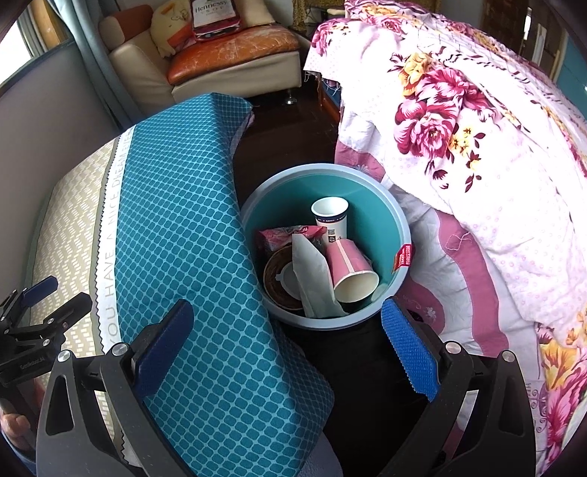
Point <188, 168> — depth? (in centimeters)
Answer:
29.7
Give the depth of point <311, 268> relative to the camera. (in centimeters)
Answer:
34.1
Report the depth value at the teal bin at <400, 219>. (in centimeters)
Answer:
29.0
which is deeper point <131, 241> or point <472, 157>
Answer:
point <131, 241>
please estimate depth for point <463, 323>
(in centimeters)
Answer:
28.7
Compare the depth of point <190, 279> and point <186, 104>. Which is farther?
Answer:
point <186, 104>
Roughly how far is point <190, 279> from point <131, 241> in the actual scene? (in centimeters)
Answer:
11.9
